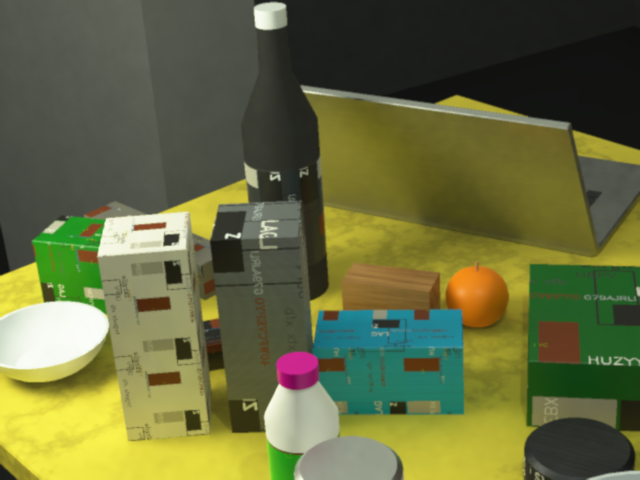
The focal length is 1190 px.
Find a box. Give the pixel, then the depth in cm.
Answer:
[156,325], 98.0 cm

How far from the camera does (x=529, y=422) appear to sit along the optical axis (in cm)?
101.2

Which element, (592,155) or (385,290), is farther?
(592,155)

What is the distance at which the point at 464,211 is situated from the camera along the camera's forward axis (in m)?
1.306

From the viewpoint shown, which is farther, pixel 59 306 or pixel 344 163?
pixel 344 163

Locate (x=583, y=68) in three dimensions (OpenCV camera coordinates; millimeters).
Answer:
(948, -617, 4295)

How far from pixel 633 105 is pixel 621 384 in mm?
3119

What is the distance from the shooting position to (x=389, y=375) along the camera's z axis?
3.358ft

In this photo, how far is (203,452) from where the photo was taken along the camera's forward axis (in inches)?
39.80

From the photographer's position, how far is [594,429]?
0.949 m

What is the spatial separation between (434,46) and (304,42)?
0.540m

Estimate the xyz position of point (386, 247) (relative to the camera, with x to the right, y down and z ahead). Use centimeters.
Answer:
(7.4, 0.8, 132.4)

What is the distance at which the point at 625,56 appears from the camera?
438.2 cm

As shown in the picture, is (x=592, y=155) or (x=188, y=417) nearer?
(x=188, y=417)

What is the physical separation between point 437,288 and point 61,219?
40.5 cm

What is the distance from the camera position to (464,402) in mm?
1052

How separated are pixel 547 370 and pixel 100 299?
47.8 cm

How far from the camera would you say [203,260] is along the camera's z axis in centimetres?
123.2
